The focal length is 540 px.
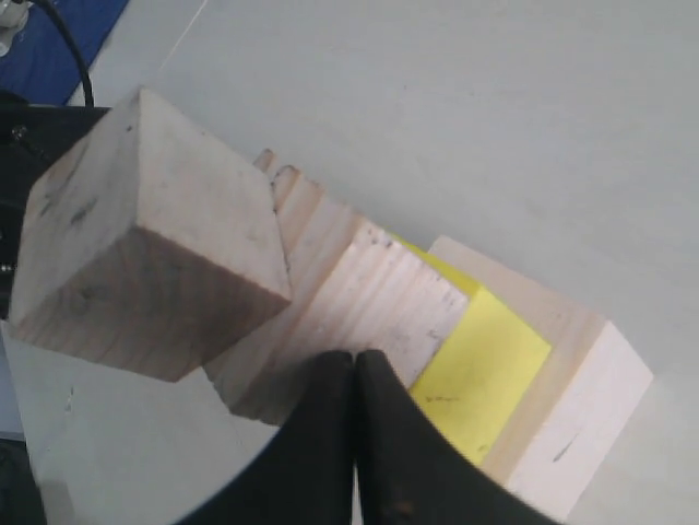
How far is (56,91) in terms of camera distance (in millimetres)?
1003

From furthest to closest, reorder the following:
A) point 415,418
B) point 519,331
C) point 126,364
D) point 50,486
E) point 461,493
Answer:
1. point 50,486
2. point 519,331
3. point 126,364
4. point 415,418
5. point 461,493

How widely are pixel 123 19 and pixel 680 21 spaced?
0.88m

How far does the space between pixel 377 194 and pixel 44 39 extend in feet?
3.88

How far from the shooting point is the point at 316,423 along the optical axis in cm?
8.6

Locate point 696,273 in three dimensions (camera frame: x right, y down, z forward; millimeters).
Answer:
(157, 14, 244)

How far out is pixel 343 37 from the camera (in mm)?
493

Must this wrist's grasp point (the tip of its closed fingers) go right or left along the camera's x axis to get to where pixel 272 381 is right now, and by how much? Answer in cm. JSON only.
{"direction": "left", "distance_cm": 1.8}

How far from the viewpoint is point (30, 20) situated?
1.43m

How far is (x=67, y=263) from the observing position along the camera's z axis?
0.10 meters

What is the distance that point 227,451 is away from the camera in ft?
1.23

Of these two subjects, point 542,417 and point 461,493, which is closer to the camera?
point 461,493

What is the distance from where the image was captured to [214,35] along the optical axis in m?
0.67

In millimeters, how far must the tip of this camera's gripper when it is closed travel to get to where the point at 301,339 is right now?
17

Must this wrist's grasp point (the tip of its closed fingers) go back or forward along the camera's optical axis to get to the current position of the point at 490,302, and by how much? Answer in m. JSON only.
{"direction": "forward", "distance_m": 0.035}

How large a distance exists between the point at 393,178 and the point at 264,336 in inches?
10.82

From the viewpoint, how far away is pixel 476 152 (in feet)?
1.14

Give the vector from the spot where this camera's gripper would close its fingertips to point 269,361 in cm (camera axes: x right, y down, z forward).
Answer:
(-1.9, -0.7, -0.1)

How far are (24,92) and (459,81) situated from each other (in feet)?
3.62

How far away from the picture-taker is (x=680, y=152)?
0.27 meters

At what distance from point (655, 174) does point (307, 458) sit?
0.857 feet

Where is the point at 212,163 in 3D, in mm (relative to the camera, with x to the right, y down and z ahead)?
(-31, -18, 123)

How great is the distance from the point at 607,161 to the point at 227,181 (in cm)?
23.8

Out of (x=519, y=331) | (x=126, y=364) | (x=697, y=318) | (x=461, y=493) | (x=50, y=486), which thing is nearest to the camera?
(x=461, y=493)

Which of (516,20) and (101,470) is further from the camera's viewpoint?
(101,470)

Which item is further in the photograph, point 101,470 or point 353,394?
point 101,470

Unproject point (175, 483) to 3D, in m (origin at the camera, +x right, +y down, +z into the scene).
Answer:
(-0.124, 0.175, 0.392)
